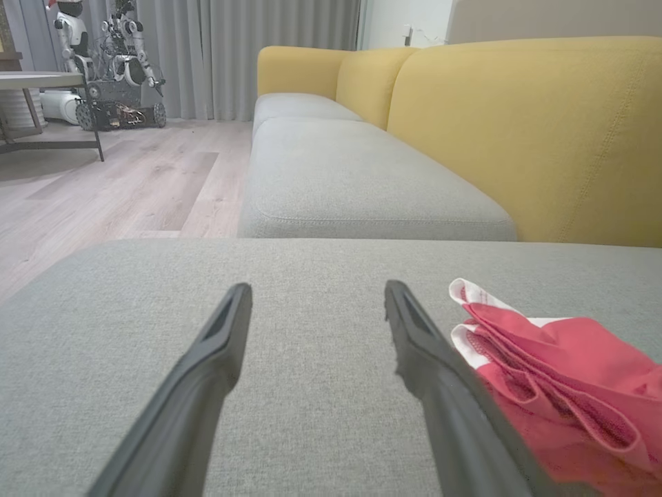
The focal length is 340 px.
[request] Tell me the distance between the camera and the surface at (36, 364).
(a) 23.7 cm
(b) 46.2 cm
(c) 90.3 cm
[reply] (a) 23.7 cm
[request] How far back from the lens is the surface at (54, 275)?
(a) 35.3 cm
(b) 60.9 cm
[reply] (a) 35.3 cm
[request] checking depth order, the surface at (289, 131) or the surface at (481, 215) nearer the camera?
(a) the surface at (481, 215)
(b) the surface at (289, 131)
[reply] (a) the surface at (481, 215)
